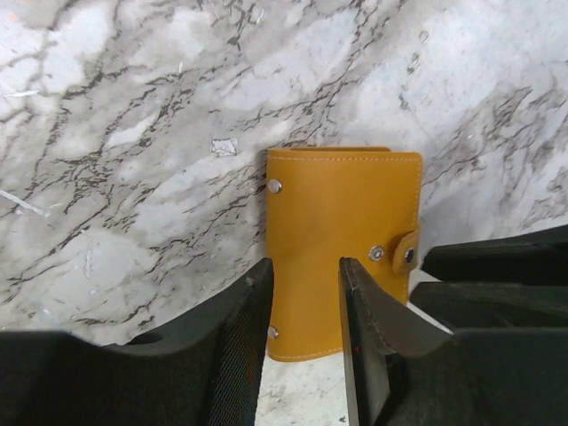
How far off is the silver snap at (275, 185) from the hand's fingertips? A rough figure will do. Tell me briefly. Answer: The fingertips are 41 mm from the silver snap at (275, 185).
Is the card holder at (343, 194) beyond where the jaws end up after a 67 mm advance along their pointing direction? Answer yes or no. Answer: No
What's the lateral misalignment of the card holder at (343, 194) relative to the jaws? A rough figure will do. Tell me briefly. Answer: For the card holder at (343, 194): 16 mm right.
